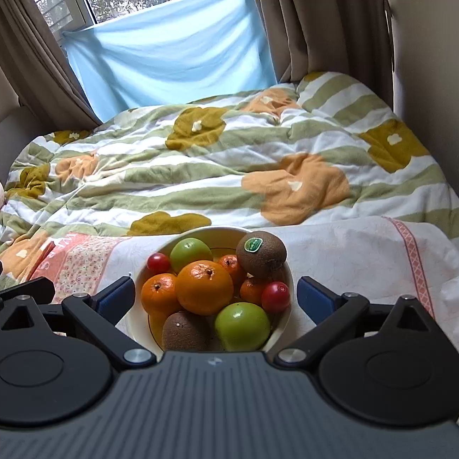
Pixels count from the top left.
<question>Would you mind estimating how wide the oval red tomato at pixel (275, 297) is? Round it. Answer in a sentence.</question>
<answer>I'd say 3 cm.</answer>
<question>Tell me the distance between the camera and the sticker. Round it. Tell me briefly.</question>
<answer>Somewhere near 28 cm.</answer>
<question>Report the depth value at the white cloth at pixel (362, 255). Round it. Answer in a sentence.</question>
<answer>The camera is 30 cm from the white cloth at pixel (362, 255).</answer>
